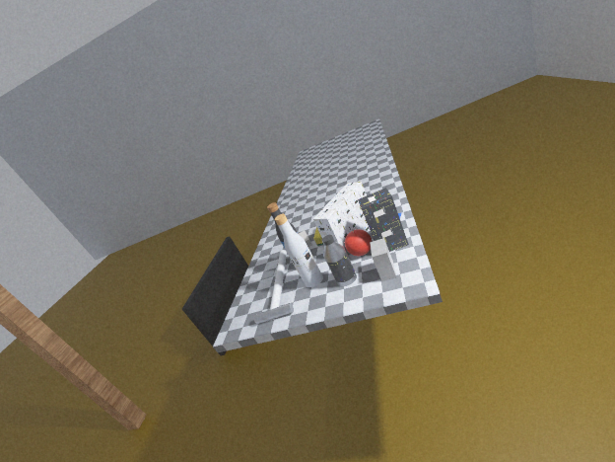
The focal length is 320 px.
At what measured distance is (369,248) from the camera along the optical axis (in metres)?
0.937

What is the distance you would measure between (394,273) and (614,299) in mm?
1137

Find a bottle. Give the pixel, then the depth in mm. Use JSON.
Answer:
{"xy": [338, 262], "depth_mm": 841}

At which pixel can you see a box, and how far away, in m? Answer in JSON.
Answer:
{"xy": [343, 213], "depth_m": 0.977}

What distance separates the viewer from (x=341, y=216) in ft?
3.184

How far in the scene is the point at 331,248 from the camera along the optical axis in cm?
83.5

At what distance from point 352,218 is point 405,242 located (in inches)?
7.28

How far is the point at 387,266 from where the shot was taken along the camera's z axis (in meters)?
0.806

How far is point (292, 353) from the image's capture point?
5.879 feet

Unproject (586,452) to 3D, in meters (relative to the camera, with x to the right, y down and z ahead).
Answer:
(0.838, 0.663, 0.958)

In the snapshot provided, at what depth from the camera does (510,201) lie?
2.080 metres

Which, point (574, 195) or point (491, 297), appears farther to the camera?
point (574, 195)

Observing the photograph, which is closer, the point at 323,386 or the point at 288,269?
the point at 288,269

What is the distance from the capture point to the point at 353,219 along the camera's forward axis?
3.327 feet

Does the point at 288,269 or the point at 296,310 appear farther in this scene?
the point at 288,269

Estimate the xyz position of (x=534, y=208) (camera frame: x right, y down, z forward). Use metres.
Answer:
(1.375, -0.133, 1.928)

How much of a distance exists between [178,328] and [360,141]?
76.43 inches

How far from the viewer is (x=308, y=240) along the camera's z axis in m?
1.137

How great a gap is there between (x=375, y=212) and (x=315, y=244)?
1.095 ft

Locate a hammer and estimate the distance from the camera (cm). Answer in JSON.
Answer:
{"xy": [276, 296], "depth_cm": 93.6}
